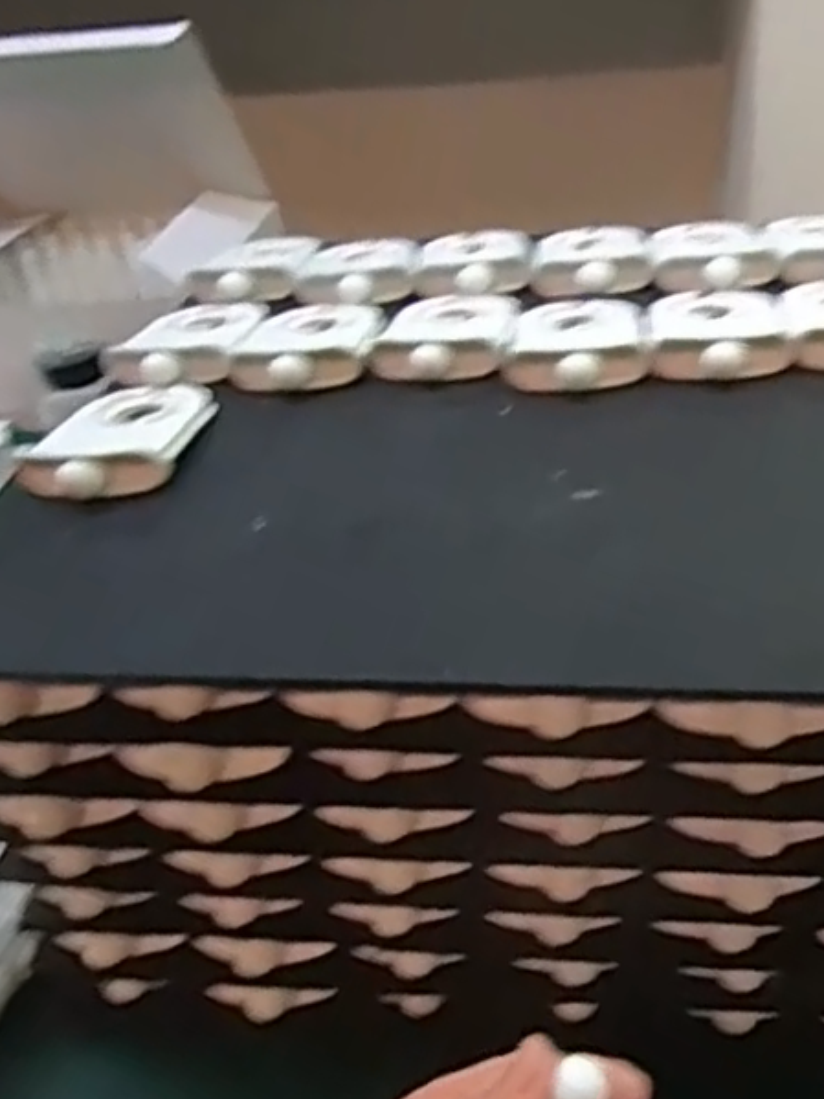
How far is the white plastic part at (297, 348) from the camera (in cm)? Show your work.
Edge pixels: (233, 351), (374, 344)
Real size ≈ 6.4 cm
Size in pixels = √((374 - 233)² + (351 - 344)²) = 141 px
Focal length ≈ 1100 px
Distance from the camera = focal length · real size / size in pixels = 1100 · 6.4 / 141 = 49.9 cm
